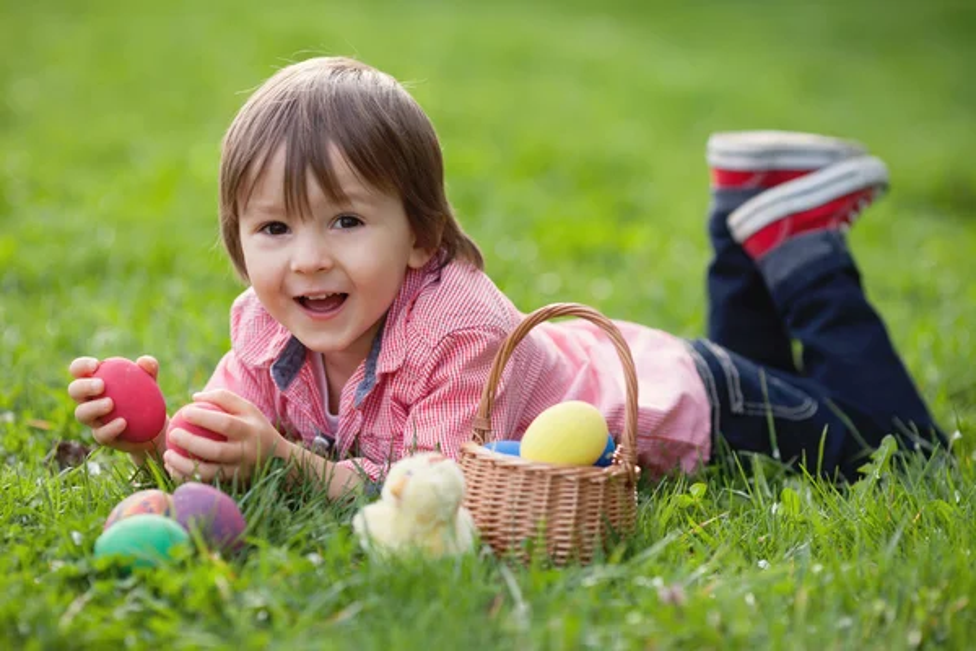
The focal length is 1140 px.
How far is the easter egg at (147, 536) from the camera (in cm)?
214.6
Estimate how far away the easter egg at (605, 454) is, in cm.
258.8
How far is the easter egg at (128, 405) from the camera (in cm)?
268.0
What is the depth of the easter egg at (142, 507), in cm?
227.7
